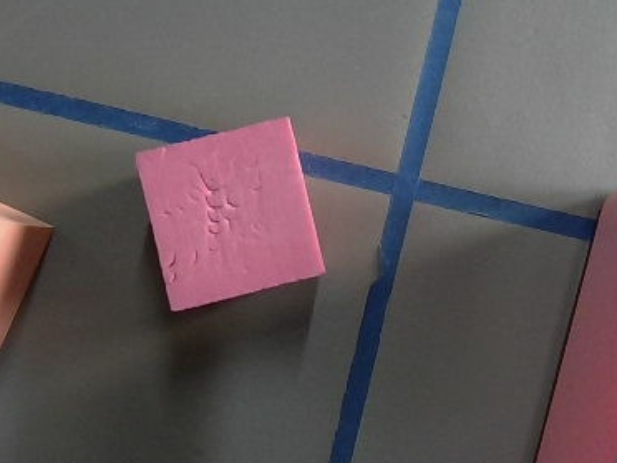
**How far off is the spot at column 148, row 364 from whoever took this picture in centimeters? Answer in JSON.**
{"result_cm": 34.8}

**How far is the spot at column 314, row 178 from the spot at column 148, row 364 in centimeters? Answer in JSON.**
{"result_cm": 11.3}

**Please compute the straight-line distance between the spot at column 37, row 410 and the spot at column 463, row 42. I need it in centimeters. Answer in JSON.**
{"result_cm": 25.7}

